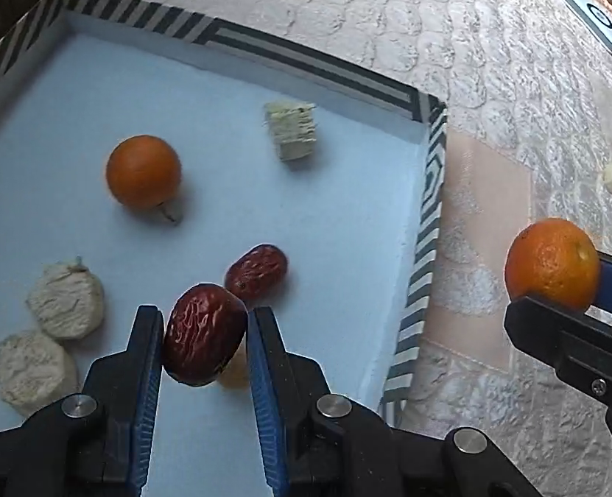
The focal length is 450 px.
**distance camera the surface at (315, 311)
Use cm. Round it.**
19 centimeters

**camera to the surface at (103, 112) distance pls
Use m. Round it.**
0.21 meters

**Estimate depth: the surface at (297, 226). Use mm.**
209 millimeters

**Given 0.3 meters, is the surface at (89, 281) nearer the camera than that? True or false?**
true

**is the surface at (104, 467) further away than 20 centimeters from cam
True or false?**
false

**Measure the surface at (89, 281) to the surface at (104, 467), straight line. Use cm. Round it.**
10 centimeters

